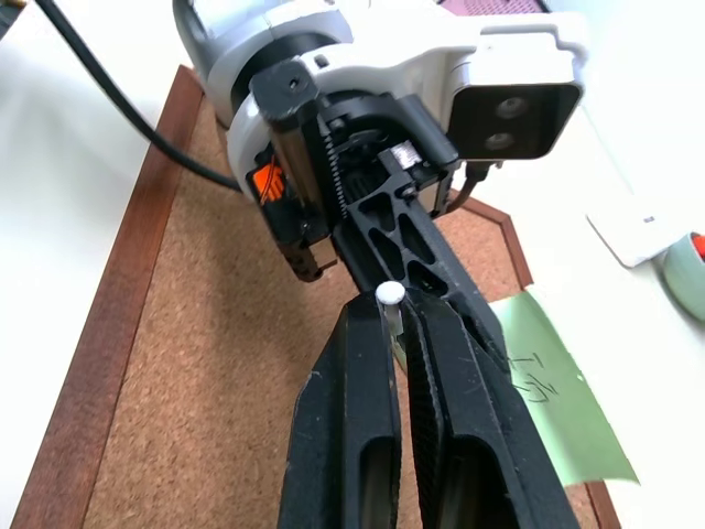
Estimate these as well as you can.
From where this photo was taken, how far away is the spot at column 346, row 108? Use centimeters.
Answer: about 12.6 cm
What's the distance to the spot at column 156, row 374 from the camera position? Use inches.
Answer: about 6.3 in
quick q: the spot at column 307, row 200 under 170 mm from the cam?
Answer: yes
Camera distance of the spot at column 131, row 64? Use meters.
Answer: about 0.265 m
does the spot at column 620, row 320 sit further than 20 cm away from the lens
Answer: yes
